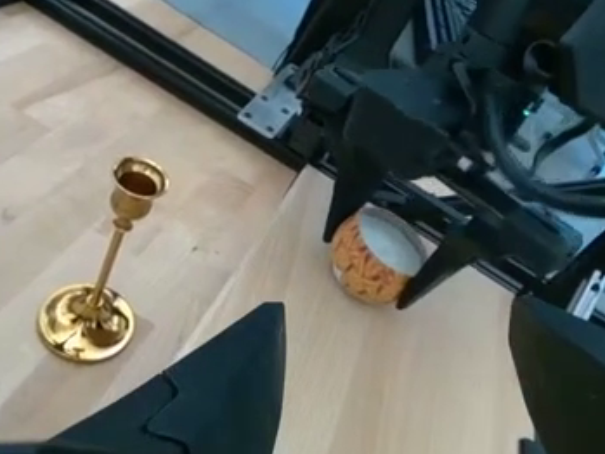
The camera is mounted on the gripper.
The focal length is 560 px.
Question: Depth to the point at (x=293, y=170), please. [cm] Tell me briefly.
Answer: Maybe 68.1 cm.

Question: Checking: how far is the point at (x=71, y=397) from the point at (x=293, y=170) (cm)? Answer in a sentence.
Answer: I'd say 37.1 cm.

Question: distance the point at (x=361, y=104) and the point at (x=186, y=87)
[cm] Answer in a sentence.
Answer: They're about 45.4 cm apart.

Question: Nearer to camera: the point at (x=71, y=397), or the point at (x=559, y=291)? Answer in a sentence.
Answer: That would be the point at (x=71, y=397).

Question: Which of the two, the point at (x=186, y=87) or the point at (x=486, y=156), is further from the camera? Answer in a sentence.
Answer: The point at (x=186, y=87) is the farther one.

